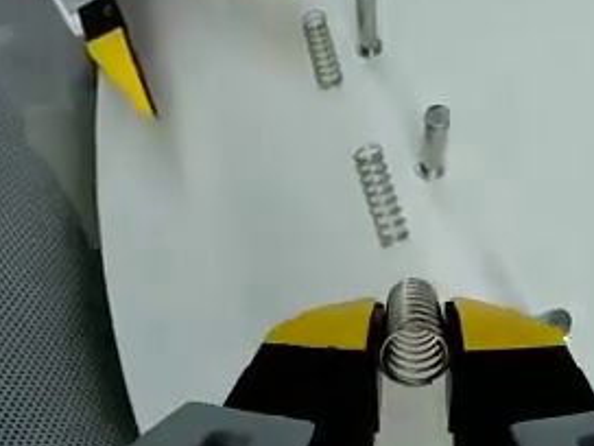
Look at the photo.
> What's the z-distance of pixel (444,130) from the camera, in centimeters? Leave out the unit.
18.9
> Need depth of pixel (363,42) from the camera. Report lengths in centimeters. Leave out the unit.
25.8
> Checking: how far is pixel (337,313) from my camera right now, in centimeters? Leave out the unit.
10.9
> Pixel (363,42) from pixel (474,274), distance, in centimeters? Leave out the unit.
14.9
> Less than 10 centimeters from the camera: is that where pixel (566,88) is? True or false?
false
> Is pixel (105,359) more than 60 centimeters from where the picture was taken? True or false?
false
